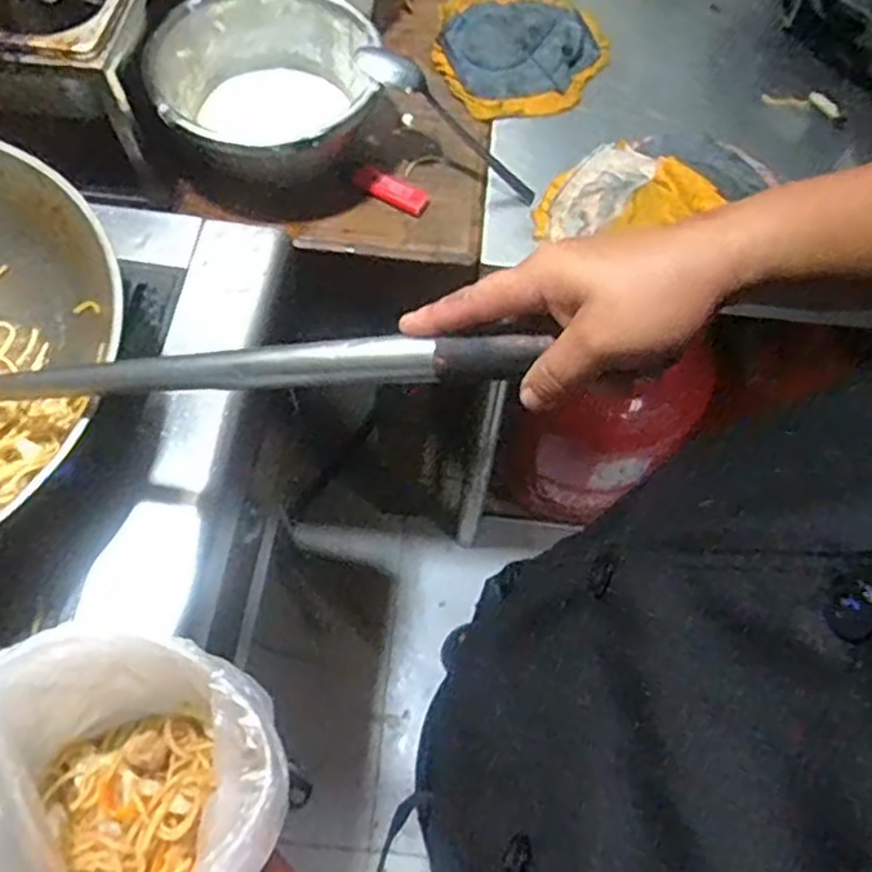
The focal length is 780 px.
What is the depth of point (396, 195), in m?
0.663
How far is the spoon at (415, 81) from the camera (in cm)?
64.6
